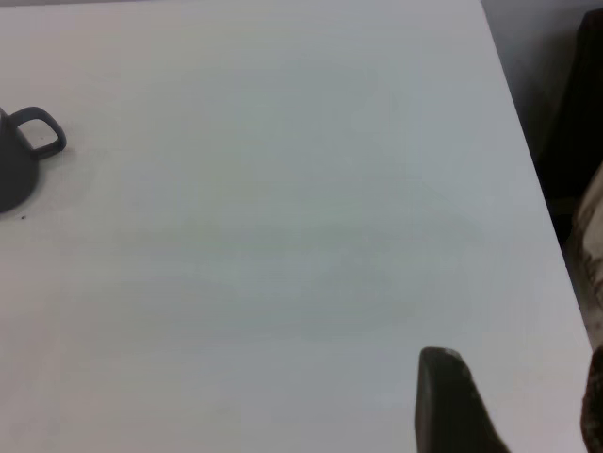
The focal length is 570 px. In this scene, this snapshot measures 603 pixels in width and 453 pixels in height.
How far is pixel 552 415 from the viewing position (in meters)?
0.454

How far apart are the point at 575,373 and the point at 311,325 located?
218mm

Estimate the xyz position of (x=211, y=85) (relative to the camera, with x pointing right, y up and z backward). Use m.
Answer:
(-0.095, 0.164, -0.646)

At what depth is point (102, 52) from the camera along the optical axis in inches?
26.58

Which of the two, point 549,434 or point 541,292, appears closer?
point 549,434

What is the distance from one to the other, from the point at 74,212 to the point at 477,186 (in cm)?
39.5

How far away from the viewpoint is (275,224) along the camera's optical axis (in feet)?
1.804

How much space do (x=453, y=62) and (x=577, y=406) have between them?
1.272ft

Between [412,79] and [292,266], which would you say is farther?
[412,79]

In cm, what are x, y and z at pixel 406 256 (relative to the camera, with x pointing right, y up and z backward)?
(10.2, -2.3, -52.9)

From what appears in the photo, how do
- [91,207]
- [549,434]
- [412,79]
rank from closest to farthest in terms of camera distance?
1. [549,434]
2. [91,207]
3. [412,79]

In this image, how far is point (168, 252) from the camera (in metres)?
0.536

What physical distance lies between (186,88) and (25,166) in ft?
0.622

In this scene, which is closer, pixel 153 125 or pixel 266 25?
pixel 153 125

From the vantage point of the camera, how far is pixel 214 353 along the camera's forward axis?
485mm

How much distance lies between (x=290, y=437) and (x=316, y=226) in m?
0.194

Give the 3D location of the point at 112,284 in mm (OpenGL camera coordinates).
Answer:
(-166, -48, -521)

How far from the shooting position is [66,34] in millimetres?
692

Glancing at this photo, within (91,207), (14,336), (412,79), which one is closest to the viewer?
(14,336)

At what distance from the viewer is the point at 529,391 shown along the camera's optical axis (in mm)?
464

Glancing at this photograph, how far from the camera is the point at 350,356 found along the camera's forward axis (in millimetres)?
481

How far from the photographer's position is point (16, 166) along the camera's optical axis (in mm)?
542

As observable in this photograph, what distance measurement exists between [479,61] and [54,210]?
485mm
